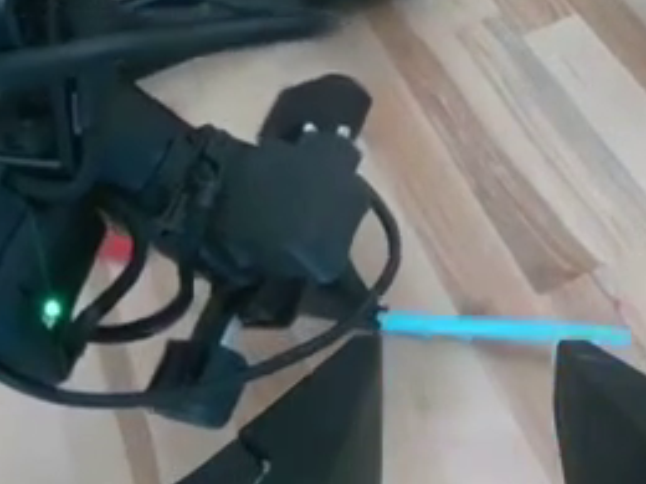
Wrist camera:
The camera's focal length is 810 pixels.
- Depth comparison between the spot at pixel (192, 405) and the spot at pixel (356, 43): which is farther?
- The spot at pixel (356, 43).
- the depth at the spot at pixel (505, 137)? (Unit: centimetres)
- 49.9 cm.
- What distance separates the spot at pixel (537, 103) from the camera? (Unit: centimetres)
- 50.9 cm.
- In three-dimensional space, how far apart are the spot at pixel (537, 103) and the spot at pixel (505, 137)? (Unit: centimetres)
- 3.5 cm.
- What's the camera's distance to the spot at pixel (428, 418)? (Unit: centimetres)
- 41.2 cm.
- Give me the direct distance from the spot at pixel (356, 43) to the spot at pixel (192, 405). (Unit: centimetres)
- 31.4 cm.
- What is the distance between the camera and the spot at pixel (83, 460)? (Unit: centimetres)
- 44.2 cm.
